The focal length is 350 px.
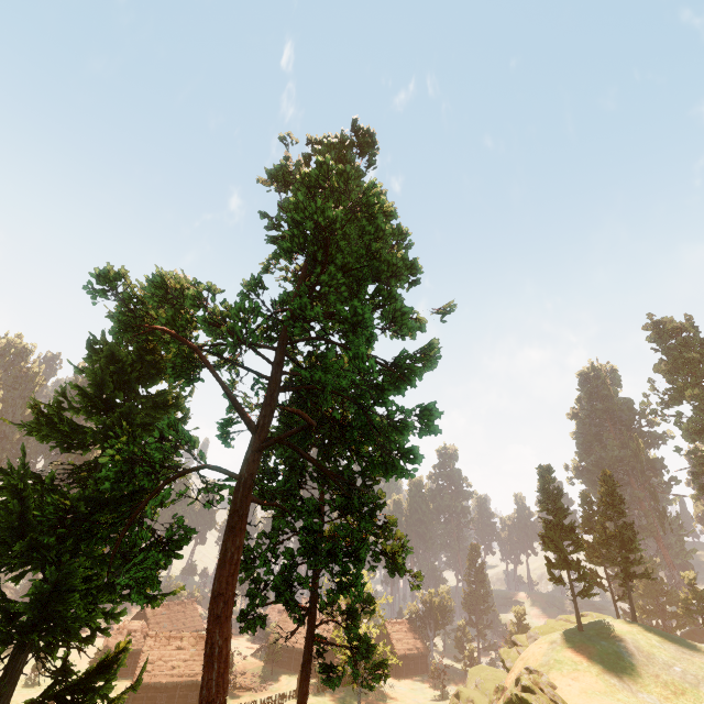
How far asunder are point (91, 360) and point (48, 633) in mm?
12135

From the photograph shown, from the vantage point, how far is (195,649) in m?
53.2

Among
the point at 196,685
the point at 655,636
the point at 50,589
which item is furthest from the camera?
the point at 196,685

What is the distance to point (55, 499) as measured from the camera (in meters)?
12.6

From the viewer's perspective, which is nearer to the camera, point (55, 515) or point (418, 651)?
point (55, 515)

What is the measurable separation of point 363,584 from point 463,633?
7760 centimetres

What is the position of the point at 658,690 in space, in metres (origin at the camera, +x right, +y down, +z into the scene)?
(25.06, 27.67, 28.80)

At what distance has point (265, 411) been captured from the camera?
50.2 feet

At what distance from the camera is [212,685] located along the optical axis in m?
10.1

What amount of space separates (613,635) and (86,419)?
49.6 m

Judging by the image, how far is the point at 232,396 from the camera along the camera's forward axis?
13812mm

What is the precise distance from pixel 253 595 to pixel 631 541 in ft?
152

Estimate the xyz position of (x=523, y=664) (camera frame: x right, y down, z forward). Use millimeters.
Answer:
(16492, 30173, 33938)

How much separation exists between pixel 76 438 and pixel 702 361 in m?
70.5

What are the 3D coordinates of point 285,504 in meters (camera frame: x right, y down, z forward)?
(-3.99, 9.14, 21.12)

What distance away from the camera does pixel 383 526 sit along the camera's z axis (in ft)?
71.9

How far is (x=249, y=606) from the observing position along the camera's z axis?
57.9 ft

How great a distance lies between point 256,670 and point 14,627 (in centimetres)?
7148

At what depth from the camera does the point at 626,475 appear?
257ft

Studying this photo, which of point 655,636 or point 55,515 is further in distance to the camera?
point 655,636

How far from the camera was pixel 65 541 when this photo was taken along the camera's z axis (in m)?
14.6

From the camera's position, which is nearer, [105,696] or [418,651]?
[105,696]

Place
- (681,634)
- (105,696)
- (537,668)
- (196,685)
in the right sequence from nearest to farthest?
1. (105,696)
2. (537,668)
3. (196,685)
4. (681,634)
